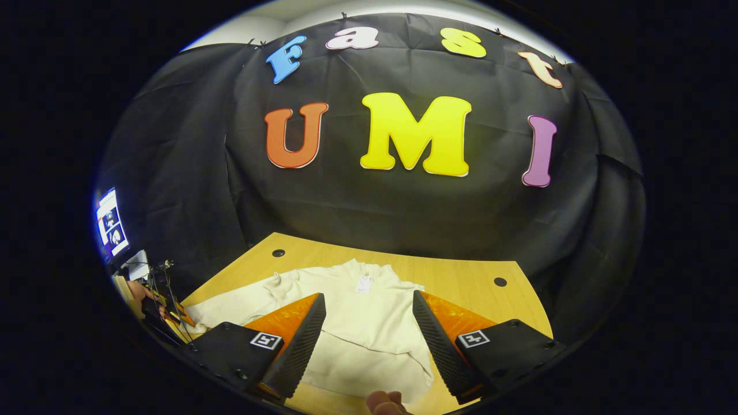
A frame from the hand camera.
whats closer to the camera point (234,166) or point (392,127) Point (392,127) is closest.
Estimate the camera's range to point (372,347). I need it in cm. It's 28.0 cm away.
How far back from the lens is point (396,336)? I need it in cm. 31.6 cm.
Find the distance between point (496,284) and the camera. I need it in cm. It's about 49.8 cm away.
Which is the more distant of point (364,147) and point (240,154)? Point (240,154) is deeper.
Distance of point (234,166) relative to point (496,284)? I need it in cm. Just about 126.8 cm.
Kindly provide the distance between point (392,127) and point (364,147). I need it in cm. Approximately 12.2 cm.
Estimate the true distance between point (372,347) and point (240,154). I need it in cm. Looks like 97.5 cm.
